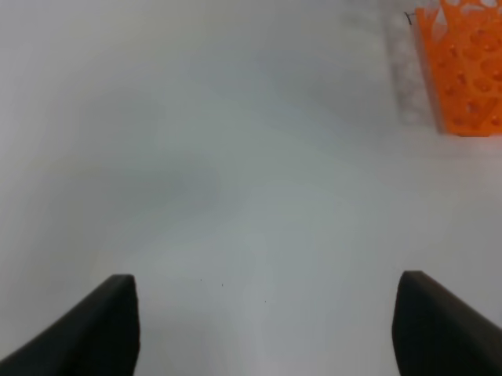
[INFO] the rack seen at x=463, y=70 L-R distance from jaws: Right: 6.7 in
[INFO] viewer distance to the rack seen at x=463, y=70: 15.7 in
[INFO] vertical error from the gripper axis to the rack seen at x=463, y=70, wrist view: Up: 0.5 in
